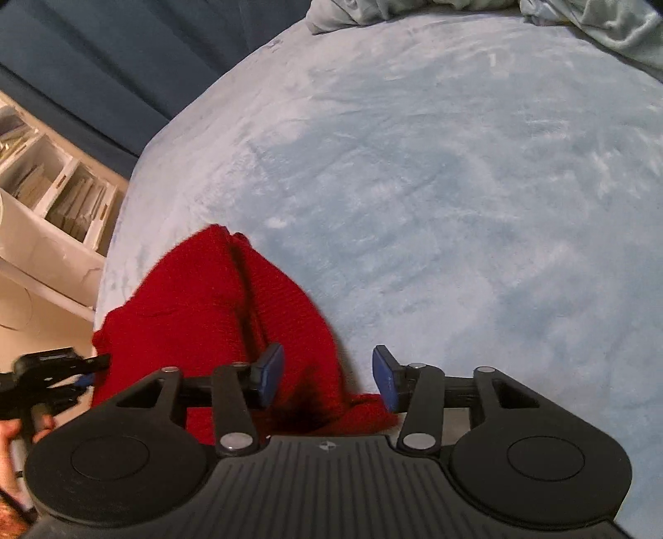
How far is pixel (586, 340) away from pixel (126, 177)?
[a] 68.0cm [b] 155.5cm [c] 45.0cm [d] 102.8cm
b
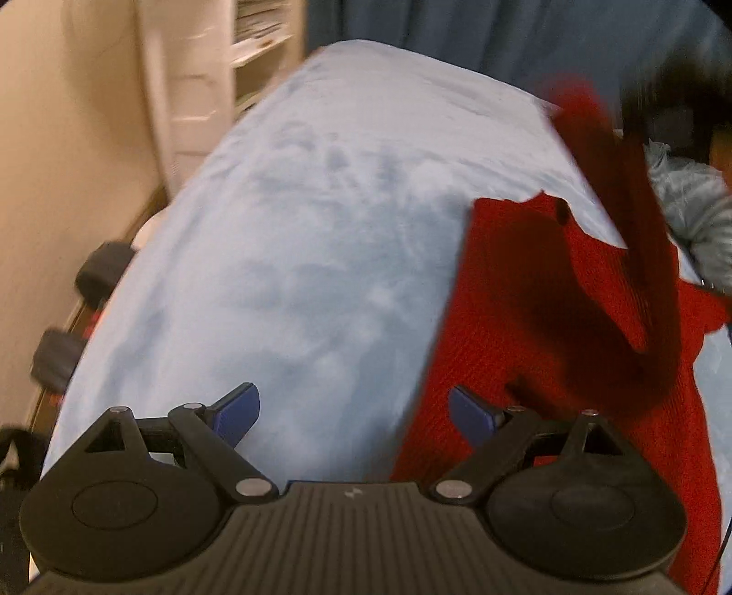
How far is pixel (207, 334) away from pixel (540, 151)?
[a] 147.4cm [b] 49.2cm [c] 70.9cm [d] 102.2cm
c
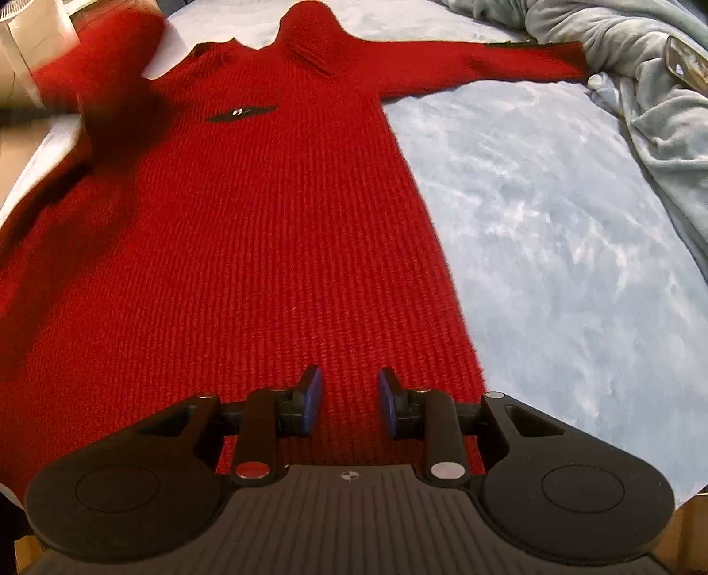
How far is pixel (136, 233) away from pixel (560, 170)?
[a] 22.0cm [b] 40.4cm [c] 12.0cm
b
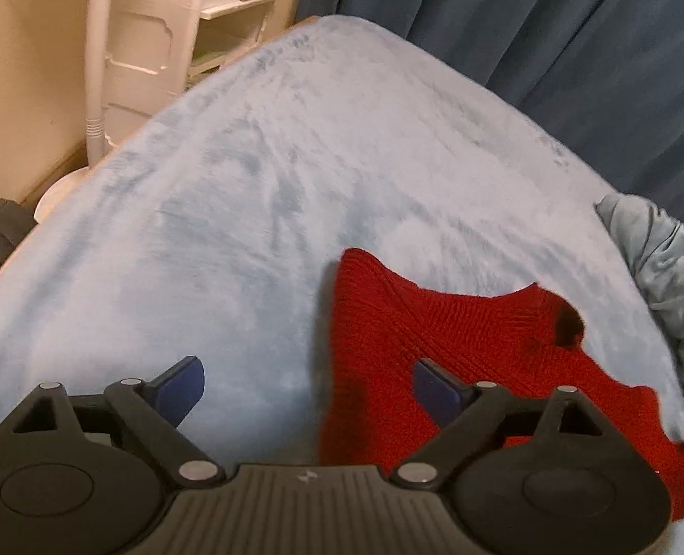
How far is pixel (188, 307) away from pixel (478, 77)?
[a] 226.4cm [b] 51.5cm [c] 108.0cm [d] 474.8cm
c
